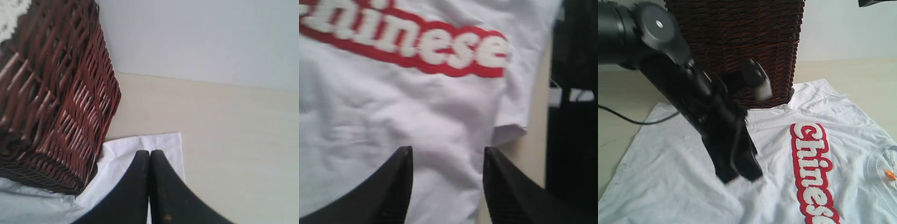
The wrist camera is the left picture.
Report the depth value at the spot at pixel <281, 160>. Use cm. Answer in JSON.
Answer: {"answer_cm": 41.2}
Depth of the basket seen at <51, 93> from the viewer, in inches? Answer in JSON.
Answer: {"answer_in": 9.1}
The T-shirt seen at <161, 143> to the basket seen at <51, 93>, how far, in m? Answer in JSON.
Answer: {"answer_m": 0.253}
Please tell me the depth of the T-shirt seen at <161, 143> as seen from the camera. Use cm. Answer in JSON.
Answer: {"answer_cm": 43.6}
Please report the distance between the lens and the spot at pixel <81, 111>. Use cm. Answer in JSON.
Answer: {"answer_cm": 30.8}
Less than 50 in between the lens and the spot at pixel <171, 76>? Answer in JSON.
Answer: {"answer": true}
